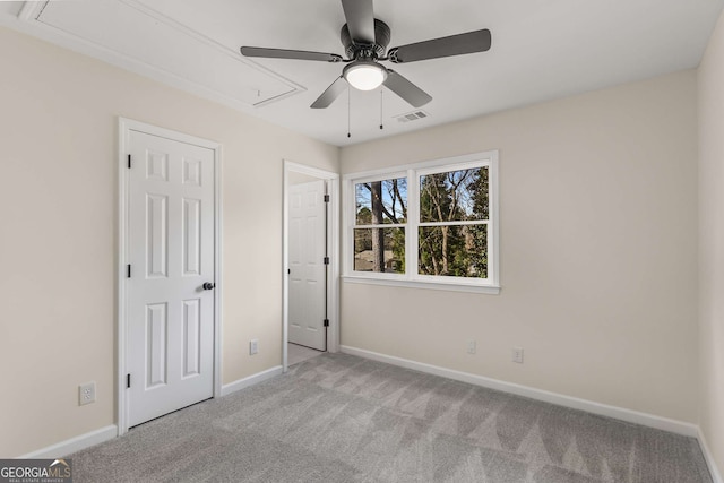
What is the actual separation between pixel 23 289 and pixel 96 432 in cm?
106

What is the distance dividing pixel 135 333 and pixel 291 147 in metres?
2.28

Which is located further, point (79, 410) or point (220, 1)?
point (79, 410)

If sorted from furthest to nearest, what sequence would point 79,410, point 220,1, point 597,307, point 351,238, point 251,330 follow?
point 351,238
point 251,330
point 597,307
point 79,410
point 220,1

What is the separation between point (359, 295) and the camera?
426cm

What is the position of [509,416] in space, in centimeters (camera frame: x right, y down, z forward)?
(116, 138, 273)

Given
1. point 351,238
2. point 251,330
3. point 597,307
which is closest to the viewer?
point 597,307

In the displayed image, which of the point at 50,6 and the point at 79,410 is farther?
the point at 79,410

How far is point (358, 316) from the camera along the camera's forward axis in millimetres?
4254

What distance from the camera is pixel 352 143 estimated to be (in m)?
4.26

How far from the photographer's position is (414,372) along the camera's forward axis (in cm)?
369

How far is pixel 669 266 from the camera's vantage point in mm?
2518

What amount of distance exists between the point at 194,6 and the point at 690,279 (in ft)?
11.8

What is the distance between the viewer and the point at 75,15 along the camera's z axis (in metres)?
1.90

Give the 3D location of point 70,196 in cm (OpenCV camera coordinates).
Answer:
(-187, -29, 223)

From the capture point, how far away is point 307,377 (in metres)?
3.54

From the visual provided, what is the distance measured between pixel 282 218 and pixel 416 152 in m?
1.63

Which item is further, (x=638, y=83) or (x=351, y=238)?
(x=351, y=238)

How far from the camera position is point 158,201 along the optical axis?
106 inches

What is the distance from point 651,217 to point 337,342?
337 centimetres

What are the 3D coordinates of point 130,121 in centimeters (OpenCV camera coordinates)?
(-167, -86, 251)

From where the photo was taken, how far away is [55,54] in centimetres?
217

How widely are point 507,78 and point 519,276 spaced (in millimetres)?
1661
